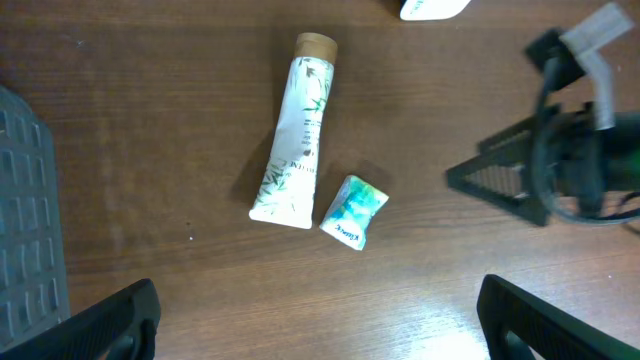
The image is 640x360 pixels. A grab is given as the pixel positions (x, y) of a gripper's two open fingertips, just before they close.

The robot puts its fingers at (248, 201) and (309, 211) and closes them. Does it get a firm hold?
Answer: No

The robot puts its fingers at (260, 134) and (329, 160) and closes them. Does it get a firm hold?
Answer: Yes

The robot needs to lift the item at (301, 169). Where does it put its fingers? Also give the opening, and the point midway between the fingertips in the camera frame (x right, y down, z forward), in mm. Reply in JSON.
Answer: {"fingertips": [[266, 126], [325, 151]], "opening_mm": 73, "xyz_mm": [-29, -48, 374]}

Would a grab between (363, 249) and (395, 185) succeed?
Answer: No

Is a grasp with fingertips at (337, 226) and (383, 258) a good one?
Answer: No

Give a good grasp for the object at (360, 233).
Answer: [[325, 197], [371, 223]]

